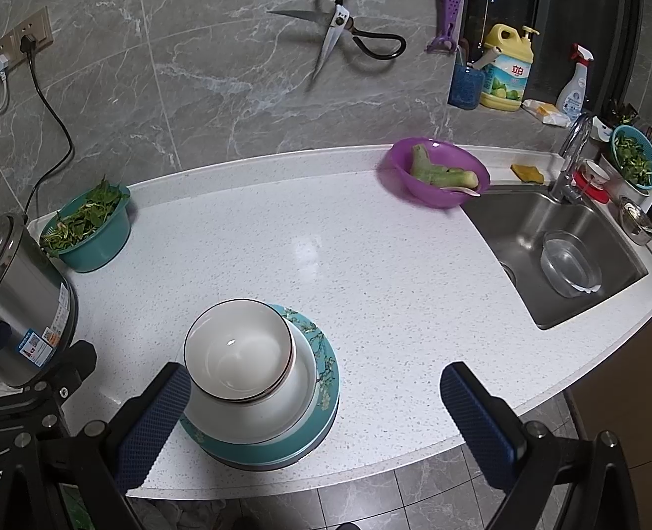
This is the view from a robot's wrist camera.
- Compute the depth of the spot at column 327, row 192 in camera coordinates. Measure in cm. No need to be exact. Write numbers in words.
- sixty-one centimetres
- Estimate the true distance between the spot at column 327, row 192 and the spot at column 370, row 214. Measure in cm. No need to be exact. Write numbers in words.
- ten centimetres
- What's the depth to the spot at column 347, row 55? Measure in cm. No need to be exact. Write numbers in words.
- forty-six centimetres
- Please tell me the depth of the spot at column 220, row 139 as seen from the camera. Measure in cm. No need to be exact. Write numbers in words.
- fifty-three centimetres
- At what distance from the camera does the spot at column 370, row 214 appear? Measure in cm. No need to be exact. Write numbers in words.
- fifty-seven centimetres
